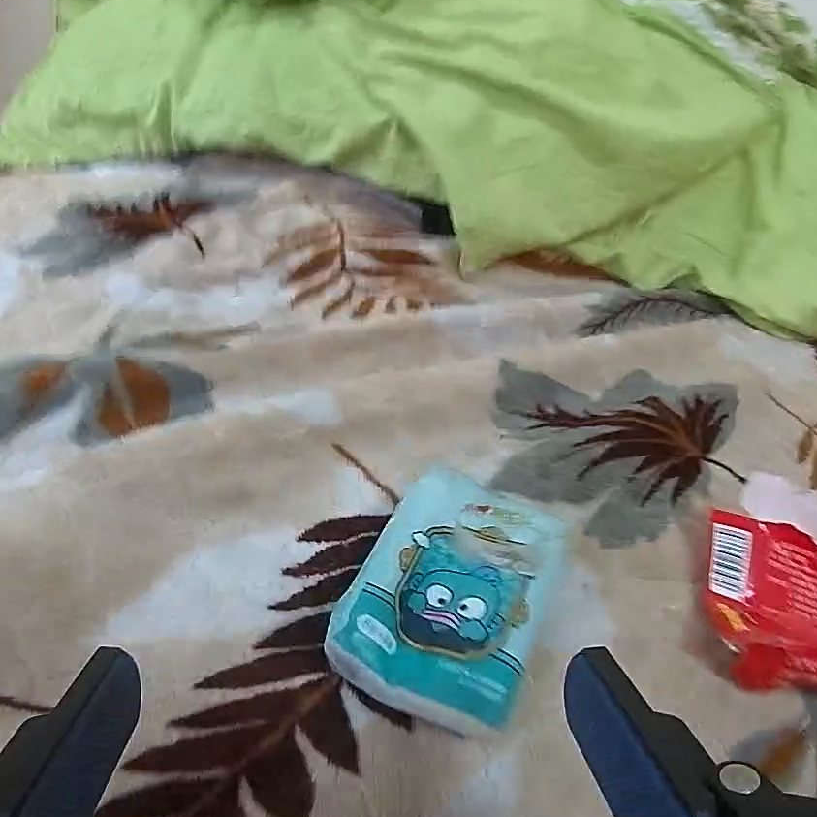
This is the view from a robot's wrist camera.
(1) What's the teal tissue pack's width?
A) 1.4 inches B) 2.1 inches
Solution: B)
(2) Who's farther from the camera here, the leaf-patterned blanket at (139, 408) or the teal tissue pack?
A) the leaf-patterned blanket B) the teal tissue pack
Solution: A)
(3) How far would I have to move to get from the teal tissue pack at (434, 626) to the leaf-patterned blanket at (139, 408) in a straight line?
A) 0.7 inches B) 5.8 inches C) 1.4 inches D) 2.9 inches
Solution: B)
